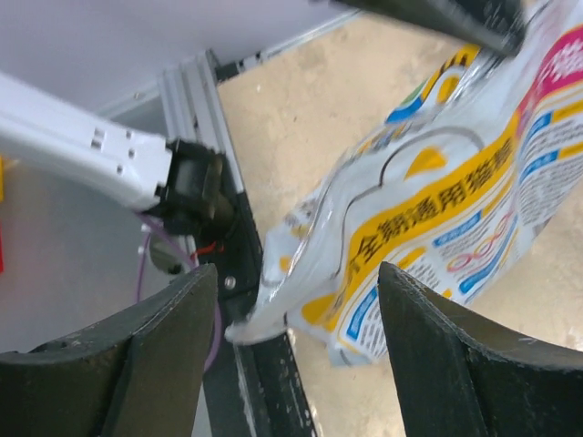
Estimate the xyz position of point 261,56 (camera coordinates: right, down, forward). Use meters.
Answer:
(-0.047, -0.257, 0.631)

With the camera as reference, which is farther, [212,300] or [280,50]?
[280,50]

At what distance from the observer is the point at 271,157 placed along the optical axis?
53.6cm

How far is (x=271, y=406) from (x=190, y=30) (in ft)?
1.73

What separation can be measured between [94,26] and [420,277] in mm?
553

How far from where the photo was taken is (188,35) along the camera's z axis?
599 millimetres

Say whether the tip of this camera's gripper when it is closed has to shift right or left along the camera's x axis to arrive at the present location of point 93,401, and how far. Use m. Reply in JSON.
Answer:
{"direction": "left", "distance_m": 0.032}

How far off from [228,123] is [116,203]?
0.20 meters

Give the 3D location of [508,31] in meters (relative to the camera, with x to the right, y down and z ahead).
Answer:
(0.086, -0.074, 0.155)

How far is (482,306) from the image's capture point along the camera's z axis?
39.5 cm

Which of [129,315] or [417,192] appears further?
[417,192]

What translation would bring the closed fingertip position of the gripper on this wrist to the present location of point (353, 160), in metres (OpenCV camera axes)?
(0.027, -0.054, 0.031)

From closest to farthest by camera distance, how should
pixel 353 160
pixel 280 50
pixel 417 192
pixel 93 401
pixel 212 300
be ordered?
pixel 93 401
pixel 212 300
pixel 353 160
pixel 417 192
pixel 280 50

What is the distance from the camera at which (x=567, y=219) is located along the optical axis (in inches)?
15.73

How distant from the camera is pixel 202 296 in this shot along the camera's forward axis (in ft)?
0.42

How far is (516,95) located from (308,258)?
12.3cm

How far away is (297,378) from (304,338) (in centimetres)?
4.3

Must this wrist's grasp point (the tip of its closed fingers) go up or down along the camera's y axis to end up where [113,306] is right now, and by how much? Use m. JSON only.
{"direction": "down", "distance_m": 0.087}

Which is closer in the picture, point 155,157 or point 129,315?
point 129,315

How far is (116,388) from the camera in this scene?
0.228ft

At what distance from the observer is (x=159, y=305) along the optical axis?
0.10 meters

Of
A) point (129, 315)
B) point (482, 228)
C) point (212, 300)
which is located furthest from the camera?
point (482, 228)

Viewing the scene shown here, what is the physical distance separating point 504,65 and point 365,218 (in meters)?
0.09

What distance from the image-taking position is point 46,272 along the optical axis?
0.57 metres

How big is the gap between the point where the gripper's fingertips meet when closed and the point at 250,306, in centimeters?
33.0

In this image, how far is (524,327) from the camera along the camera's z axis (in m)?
0.38

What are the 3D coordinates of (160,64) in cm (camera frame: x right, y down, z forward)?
(-20.7, -24.4, 63.1)
